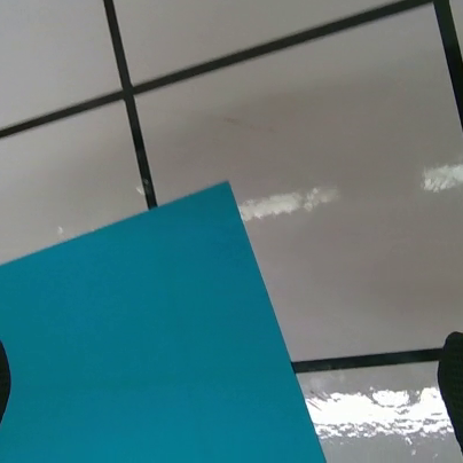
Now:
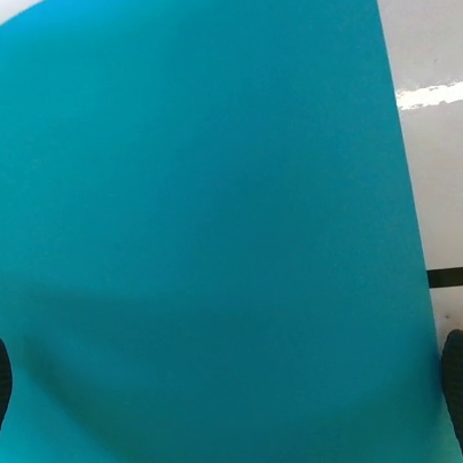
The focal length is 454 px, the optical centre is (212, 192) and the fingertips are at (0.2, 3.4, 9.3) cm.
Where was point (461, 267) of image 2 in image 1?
[314, 360]
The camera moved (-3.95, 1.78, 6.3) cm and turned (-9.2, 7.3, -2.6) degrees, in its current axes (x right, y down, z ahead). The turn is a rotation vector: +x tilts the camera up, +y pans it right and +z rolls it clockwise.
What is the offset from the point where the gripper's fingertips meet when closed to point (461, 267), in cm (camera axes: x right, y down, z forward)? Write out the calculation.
In image 1: (314, 360)
Lens distortion: small
With the camera's turn undone = (314, 360) rotated by (9.2, -7.3, 2.6) degrees = (246, 282)
Disparity in x = 246 - 461 = -215 px
Pixels from centre = 246 - 212 = 34 px
Depth = (focal length * move right - pixels from centre * move ahead) / disparity = (454 * (-3.95) - 34 * 6.3) / (-215) = (-1793.3 - 214.2) / (-215) = -2007.5 / (-215) = 9.3 cm
Right of the camera = (x - centre x) * depth / focal length = (461 - 212) * 9.3 / 454 = 5.1 cm
Down from the camera = (y - centre y) * depth / focal length = (267 - 192) * 9.3 / 454 = 1.5 cm
Offset = (right, down, depth) - fingertips = (5.1, 1.5, 9.3) - (0.2, 3.4, 9.3) = (4.9, -1.9, 0.0) cm
Between the fingers? maybe
